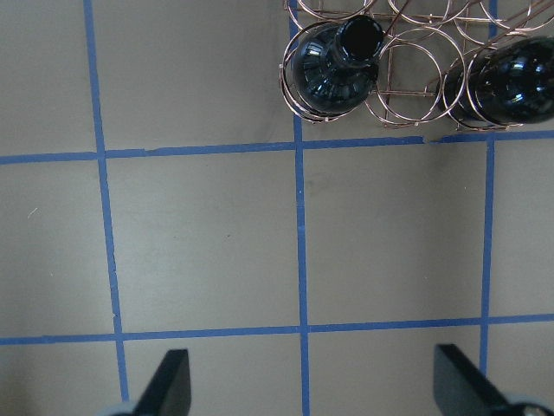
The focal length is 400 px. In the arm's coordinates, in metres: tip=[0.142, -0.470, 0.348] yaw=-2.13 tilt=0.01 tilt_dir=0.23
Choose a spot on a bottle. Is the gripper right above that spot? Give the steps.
Bottle: at (341, 84)
Spot straight below the gripper: (291, 230)
Gap right in the picture ≈ 0.036 m
Gap up in the picture ≈ 0.140 m
Picture right, in the arm's axes = (cos(yaw), sin(yaw)) = (cos(-2.13), sin(-2.13)) = (-0.531, -0.848)
Picture up, in the arm's axes = (-sin(yaw), cos(yaw)) = (0.848, -0.531)
Move = gap right × picture right + gap up × picture up = 0.036 × (-0.531, -0.848) + 0.140 × (0.848, -0.531) = (0.100, -0.105) m
Target = tip + move = (0.142, -0.470) + (0.100, -0.105) = (0.242, -0.575) m
Length of the move = √(0.100² + (-0.105)²) = 0.145 m
Lined up (within 0.02 m)? 0.145 ≥ 0.02, so no
